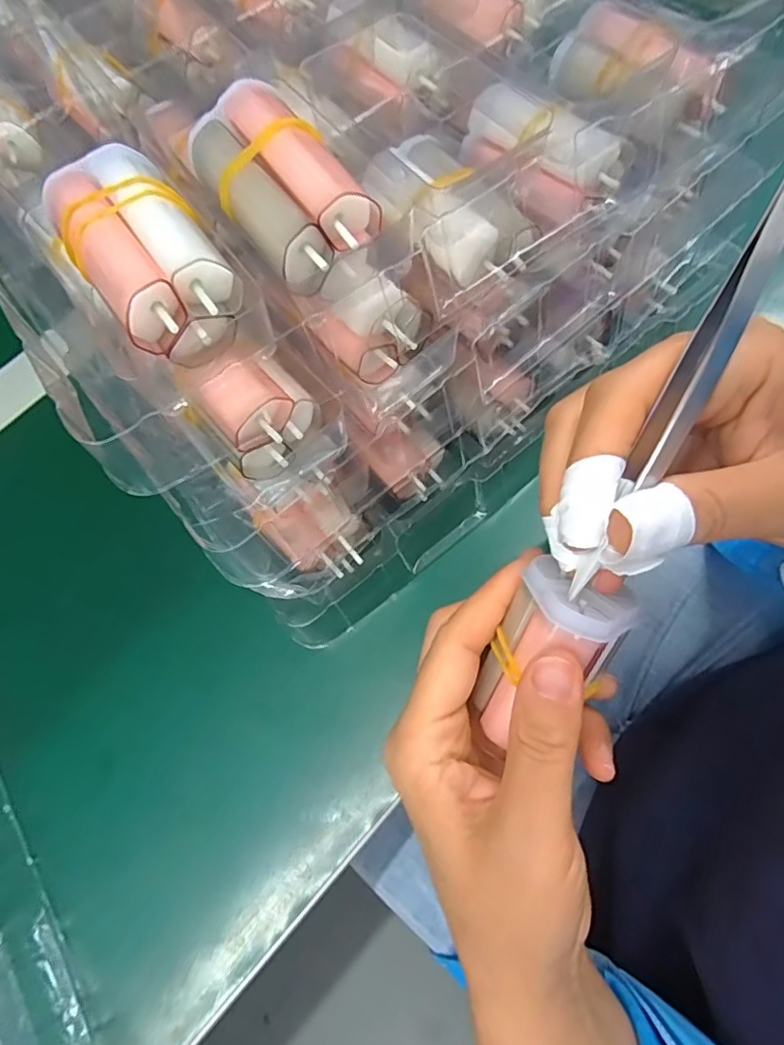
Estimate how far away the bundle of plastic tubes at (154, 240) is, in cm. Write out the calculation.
Edges: (74, 161), (213, 347)
Physical span ~ 7.1 cm
Apparent span = sqrt((213 - 74)**2 + (347 - 161)**2) = 232 px
Focal length ~ 560 px
Distance = focal length * physical span / apparent span = 560 * 7.1 / 232 = 17.1 cm
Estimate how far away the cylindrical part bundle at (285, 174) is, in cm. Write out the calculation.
Edges: (229, 87), (366, 247)
Physical span ~ 6.4 cm
Apparent span = sqrt((366 - 229)**2 + (247 - 87)**2) = 211 px
Distance = focal length * physical span / apparent span = 560 * 6.4 / 211 = 17.0 cm
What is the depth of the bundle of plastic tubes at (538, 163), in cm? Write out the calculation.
Edges: (469, 111), (615, 193)
Physical span ~ 6.4 cm
Apparent span = sqrt((615 - 469)**2 + (193 - 111)**2) = 167 px
Distance = focal length * physical span / apparent span = 560 * 6.4 / 167 = 21.5 cm
